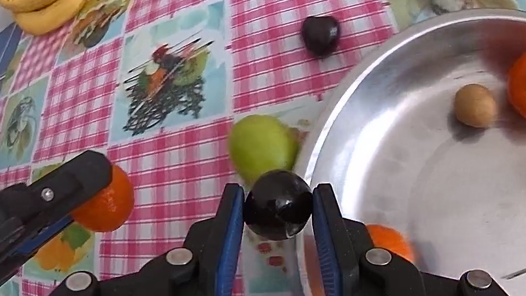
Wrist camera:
**With a depth crop keeping only points closer than some threshold, which of the green fruit near [263, 144] or the dark cherry near [278, 206] could be kept while the other is removed?**
The dark cherry

**If a radar at the camera scanned the scene, which of the green fruit near [263, 144] or the dark cherry near [278, 206] would give the longer echo delay?**
The green fruit

**Does dragging the metal bowl near [475, 198] leftward take it away from the middle of the image?**
No

